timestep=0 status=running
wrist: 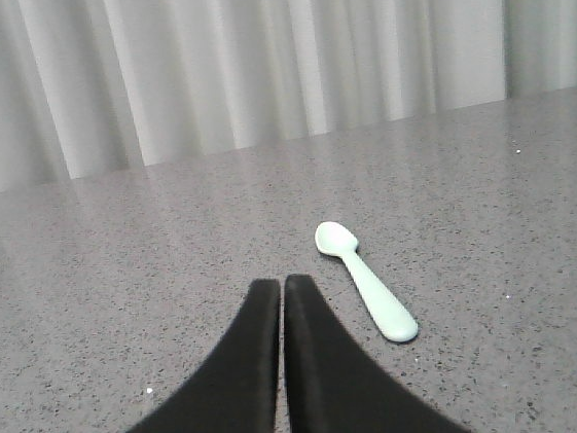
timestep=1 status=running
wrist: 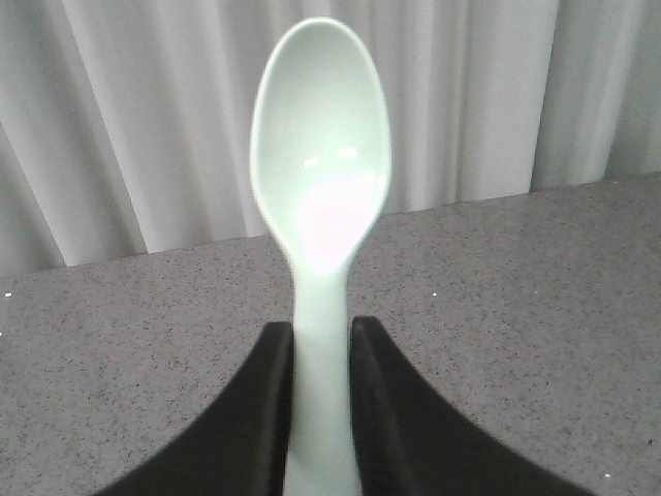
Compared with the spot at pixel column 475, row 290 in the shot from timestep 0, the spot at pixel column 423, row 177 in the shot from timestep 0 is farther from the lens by 8.0 inches.
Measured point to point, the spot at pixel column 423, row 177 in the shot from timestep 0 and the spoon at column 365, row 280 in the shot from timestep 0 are 8.9 inches apart.
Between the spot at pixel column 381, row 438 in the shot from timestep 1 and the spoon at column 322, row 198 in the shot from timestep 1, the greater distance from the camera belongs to the spoon at column 322, row 198 in the shot from timestep 1.
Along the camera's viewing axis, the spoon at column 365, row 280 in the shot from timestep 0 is 14.5 inches out.
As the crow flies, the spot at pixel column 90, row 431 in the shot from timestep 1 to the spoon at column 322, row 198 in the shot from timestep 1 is 18.5 inches.
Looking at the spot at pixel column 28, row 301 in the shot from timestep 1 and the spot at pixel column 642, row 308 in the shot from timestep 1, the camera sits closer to the spot at pixel column 642, row 308 in the shot from timestep 1.
